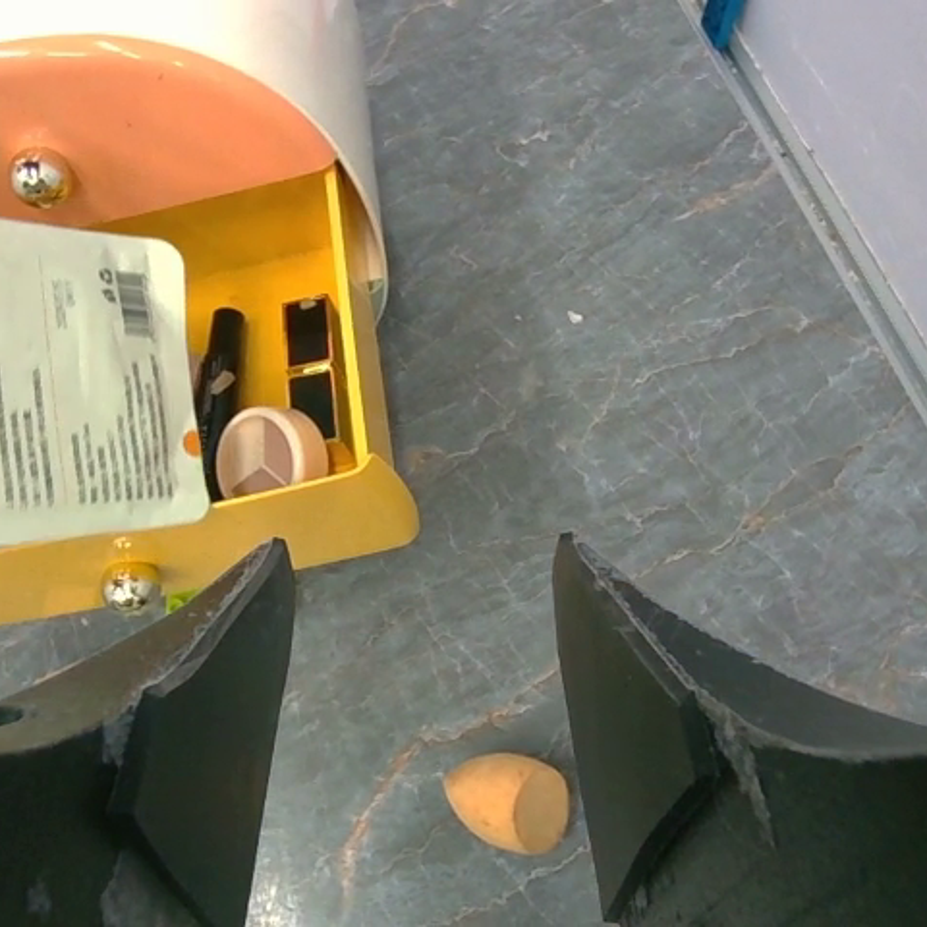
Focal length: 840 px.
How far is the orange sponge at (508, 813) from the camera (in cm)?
34.3
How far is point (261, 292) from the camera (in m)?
0.417
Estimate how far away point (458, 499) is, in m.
0.458
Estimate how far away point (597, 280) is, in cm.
50.1
